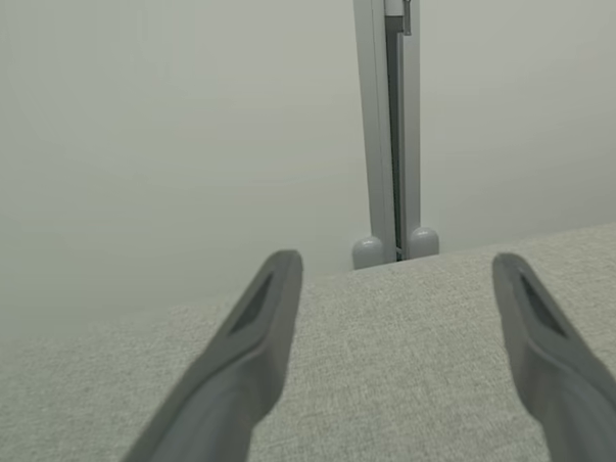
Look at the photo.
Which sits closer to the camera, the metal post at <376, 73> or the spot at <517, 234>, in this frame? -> The metal post at <376, 73>.
